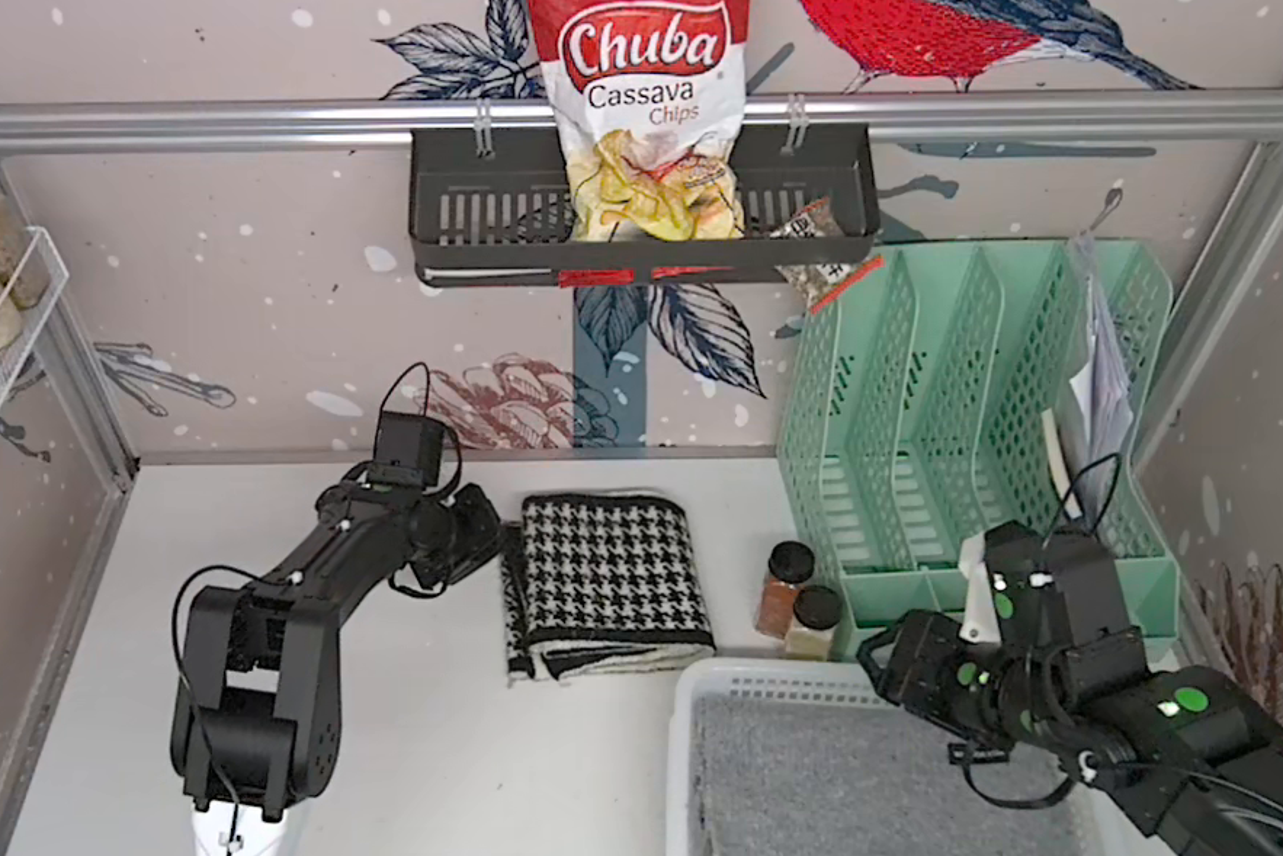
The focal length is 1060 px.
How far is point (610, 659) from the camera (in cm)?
102.8
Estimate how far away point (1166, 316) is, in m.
1.012
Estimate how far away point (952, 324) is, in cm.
110.5
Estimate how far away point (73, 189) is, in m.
1.023
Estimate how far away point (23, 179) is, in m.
1.014
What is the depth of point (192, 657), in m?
0.666
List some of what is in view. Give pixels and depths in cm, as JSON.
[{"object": "Chuba cassava chips bag", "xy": [650, 140], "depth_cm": 86.6}]
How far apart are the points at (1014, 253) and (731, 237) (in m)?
0.342
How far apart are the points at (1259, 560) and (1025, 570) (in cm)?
63.0
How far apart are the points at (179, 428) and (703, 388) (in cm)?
62.1
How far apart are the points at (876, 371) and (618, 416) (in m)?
0.301
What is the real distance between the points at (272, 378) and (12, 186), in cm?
31.7
